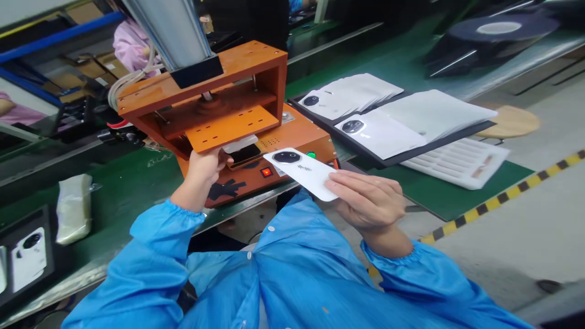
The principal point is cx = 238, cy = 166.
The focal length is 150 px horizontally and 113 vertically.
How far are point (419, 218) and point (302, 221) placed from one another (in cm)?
93.1

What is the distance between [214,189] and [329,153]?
0.308 metres

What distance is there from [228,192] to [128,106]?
0.282 metres

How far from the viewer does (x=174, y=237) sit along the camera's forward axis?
0.225m

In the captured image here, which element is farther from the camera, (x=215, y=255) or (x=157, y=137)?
(x=215, y=255)

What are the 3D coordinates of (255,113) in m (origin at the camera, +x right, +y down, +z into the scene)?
(0.032, -0.133, 0.275)

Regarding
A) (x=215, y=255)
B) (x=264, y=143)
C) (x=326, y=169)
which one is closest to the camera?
(x=326, y=169)

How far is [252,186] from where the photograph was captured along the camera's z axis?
36.2 centimetres

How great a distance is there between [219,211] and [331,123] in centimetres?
48.3

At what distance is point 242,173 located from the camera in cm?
34.7

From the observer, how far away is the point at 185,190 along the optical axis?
0.255 metres

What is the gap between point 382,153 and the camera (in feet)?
1.226

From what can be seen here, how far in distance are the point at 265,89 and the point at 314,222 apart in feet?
1.747

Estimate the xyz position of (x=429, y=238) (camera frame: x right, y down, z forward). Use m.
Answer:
(1.105, 0.556, 0.847)

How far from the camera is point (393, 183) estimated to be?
0.204 m

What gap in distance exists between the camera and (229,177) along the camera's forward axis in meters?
0.345

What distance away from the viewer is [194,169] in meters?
0.259

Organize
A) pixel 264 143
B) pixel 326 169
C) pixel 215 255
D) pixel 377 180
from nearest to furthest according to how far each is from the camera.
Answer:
1. pixel 377 180
2. pixel 326 169
3. pixel 264 143
4. pixel 215 255

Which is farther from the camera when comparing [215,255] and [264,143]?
[215,255]

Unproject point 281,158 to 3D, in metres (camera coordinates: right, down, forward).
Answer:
(0.087, -0.023, 0.297)

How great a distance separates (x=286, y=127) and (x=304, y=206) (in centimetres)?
38.0

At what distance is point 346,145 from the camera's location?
0.431 m
